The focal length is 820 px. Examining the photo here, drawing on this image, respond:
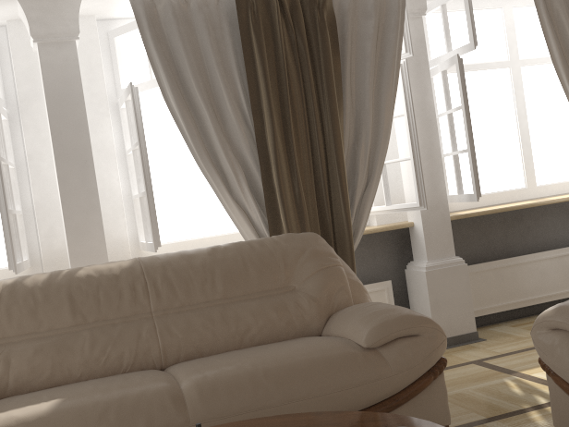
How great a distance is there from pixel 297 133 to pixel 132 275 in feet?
4.42

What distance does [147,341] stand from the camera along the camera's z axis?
3.39 m

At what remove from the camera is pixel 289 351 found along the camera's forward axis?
3.17 meters

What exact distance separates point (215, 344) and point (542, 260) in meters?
3.02

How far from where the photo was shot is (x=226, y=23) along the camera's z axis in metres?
4.40

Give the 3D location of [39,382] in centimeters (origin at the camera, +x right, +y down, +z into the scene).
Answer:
(-96, 66, 327)

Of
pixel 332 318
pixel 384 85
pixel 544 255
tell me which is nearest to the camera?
pixel 332 318

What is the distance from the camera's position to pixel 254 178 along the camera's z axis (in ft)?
14.6

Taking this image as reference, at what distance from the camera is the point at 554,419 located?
9.85 feet

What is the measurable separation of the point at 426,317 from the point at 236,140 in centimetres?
166

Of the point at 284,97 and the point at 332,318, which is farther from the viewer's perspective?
the point at 284,97

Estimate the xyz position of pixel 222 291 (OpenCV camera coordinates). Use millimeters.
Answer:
(-270, 339, 3576)

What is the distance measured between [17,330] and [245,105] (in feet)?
5.67

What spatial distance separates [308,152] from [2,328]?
1870 mm

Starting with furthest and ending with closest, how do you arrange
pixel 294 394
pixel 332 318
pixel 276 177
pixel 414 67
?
pixel 414 67
pixel 276 177
pixel 332 318
pixel 294 394

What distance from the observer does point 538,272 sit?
5.62 meters

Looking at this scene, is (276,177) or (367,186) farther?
(367,186)

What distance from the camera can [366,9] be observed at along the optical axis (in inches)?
183

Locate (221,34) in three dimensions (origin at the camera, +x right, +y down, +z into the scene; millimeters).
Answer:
(-337, -956, 4401)

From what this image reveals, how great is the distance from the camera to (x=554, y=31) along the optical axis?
196 inches

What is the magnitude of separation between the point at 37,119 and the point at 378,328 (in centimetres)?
262

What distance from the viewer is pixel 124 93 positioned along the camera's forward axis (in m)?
4.70
